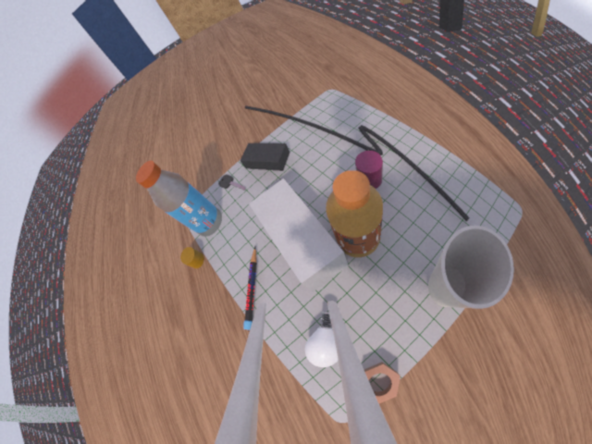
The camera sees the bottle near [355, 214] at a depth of 20.5 centimetres.
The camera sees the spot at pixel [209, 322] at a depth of 30.2 centimetres.
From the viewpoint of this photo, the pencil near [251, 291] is 29.4 centimetres away.
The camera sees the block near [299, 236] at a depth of 25.7 centimetres.
